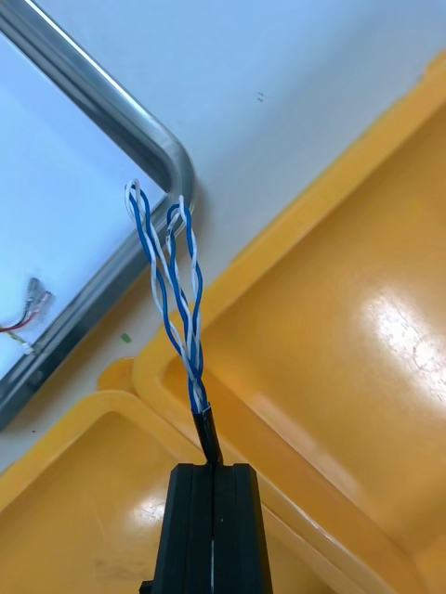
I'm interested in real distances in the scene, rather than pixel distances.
The spot at (118,181) lies at a distance from the spot at (387,181) of about 7.2 inches.
The camera depth at the spot at (55,268) is 10.1 inches.
The spot at (180,169) lies at roughly 8.5 inches from the camera.
The z-distance from the camera to the spot at (373,55) is 9.2 inches.
